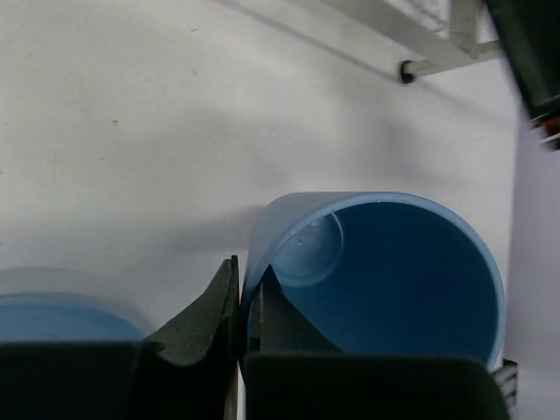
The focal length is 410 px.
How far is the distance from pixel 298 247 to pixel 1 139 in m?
0.159

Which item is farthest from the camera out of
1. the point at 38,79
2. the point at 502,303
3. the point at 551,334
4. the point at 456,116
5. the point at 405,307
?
the point at 551,334

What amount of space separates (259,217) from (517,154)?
55.4 centimetres

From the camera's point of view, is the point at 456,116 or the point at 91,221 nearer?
the point at 91,221

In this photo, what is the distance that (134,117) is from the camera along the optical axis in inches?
9.62

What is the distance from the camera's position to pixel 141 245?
250mm

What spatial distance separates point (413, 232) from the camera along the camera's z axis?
168 millimetres

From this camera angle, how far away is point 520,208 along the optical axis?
66.9 cm

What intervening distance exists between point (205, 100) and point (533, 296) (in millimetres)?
625

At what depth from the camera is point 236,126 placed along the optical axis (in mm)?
293

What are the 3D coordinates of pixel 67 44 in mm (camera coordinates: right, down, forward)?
(-114, -89, 219)

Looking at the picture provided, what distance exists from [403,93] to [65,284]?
361 millimetres

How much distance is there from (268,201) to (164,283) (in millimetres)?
101

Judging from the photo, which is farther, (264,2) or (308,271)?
(264,2)

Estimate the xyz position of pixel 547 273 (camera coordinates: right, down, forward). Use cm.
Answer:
(41.4, 9.8, 64.1)

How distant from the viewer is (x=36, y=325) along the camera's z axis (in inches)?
7.93

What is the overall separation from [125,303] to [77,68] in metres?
0.137

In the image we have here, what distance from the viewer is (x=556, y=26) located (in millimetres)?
208

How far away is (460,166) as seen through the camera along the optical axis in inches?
20.51

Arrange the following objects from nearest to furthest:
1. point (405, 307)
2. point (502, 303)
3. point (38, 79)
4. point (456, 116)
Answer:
point (502, 303), point (405, 307), point (38, 79), point (456, 116)

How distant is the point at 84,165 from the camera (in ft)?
0.743

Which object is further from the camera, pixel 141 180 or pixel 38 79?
pixel 141 180

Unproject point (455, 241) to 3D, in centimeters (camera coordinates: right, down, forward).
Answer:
(6.3, 1.1, 14.9)
